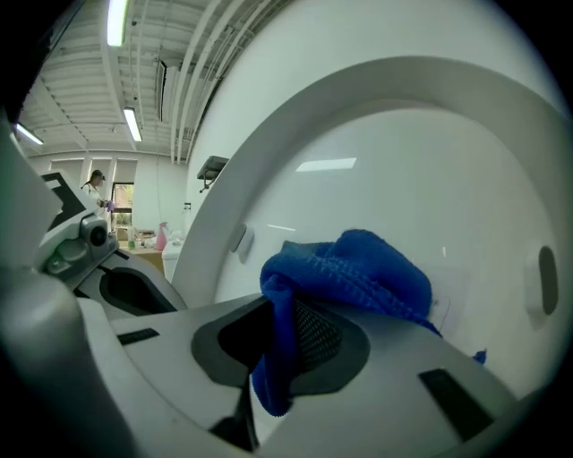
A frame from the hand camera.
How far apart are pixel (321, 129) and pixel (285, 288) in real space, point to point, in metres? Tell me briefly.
The actual distance between pixel (321, 129) and pixel (285, 288) is close to 0.162 metres.
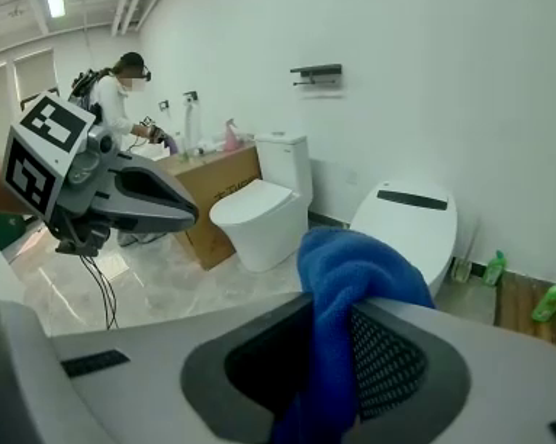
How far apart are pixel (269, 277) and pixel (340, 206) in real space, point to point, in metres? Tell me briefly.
The actual distance between pixel (269, 277) and pixel (340, 206) is close to 0.659 metres.
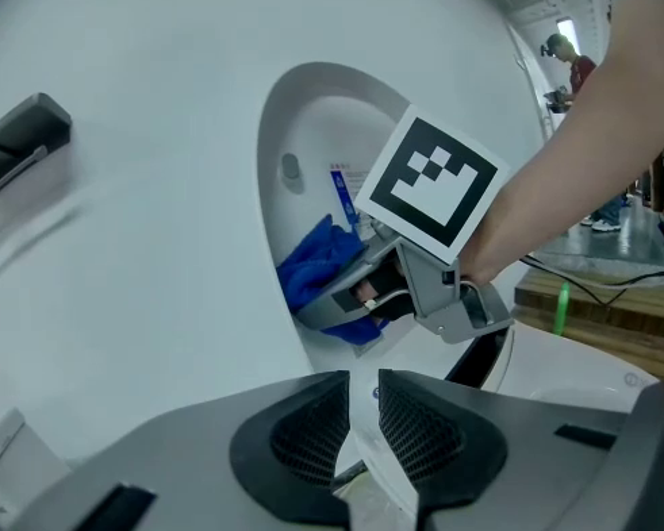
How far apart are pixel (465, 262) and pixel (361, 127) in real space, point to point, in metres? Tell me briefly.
The actual distance between pixel (465, 262) and pixel (361, 127) is close to 0.292 metres.
